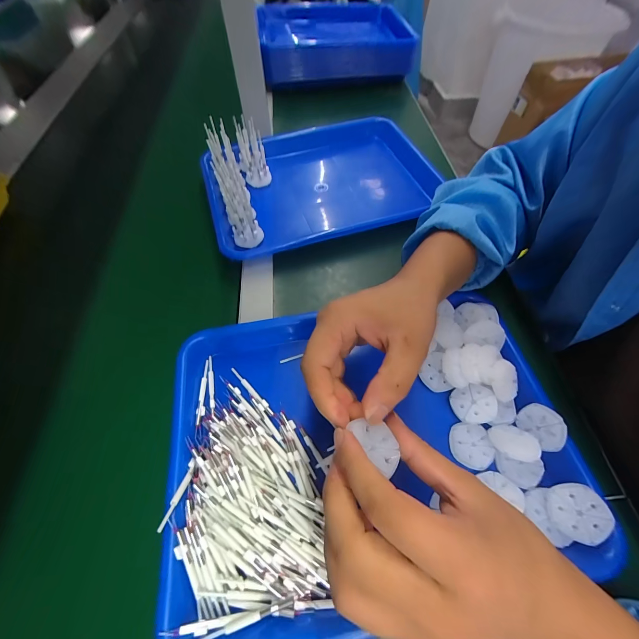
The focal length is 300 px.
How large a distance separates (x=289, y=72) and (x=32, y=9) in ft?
3.857

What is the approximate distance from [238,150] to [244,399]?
387 millimetres

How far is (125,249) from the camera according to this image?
1283 millimetres

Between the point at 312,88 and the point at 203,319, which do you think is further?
the point at 203,319

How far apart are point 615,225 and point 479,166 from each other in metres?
0.175

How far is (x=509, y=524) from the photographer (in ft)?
0.530

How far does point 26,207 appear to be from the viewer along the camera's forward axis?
1.464m

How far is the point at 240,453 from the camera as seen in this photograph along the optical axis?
252 mm

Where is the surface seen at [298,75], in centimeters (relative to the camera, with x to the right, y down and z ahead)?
(-4.3, -49.9, 60.4)

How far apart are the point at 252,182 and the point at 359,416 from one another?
39.5cm

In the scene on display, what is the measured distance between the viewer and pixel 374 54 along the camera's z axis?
59.4 cm

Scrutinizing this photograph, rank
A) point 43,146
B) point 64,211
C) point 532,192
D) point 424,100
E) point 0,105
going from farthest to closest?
point 424,100, point 64,211, point 43,146, point 0,105, point 532,192

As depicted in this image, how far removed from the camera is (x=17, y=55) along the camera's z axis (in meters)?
1.100

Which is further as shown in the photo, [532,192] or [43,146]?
[43,146]

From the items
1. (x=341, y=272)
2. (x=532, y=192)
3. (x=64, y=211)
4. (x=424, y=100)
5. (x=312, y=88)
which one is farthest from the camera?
(x=424, y=100)

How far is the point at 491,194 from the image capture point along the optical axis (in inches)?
11.66

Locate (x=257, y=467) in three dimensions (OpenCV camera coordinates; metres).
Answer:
(-0.053, 0.126, 0.251)

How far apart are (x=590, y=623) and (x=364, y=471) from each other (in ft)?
0.415

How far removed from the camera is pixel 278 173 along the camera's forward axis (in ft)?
1.583

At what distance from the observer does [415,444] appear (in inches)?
7.61

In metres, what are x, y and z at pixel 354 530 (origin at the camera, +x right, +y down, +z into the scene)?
(0.018, 0.108, 0.151)

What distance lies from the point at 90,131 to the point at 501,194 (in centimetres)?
179.3

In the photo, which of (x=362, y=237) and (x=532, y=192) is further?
(x=362, y=237)
